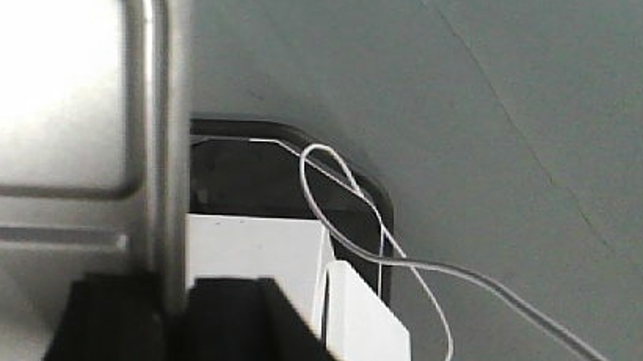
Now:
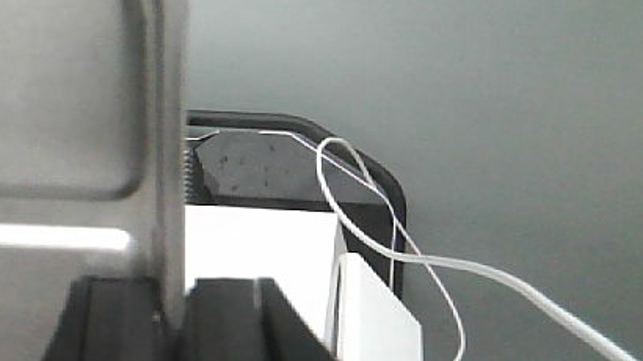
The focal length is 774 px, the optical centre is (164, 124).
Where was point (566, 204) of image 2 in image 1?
[550, 210]
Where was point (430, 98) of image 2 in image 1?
[415, 105]
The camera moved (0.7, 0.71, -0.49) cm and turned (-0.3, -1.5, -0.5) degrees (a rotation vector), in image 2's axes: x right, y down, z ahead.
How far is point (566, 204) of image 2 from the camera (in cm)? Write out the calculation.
Same point in image 1: (550, 210)
Lens distortion: small
Corrected for the turn = (550, 210) rotated by (0.3, 1.5, 0.5) degrees = (575, 211)
Disparity in x = 575 − 566 = 9 px, too small to triangulate
Estimated depth ≈ 96.4 cm
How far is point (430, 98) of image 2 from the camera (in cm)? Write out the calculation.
Same point in image 1: (415, 105)
Lens distortion: small
Corrected for the turn = (415, 105) rotated by (0.3, 1.5, 0.5) degrees = (438, 103)
Disparity in x = 438 − 430 = 8 px, too small to triangulate
Estimated depth ≈ 93.7 cm
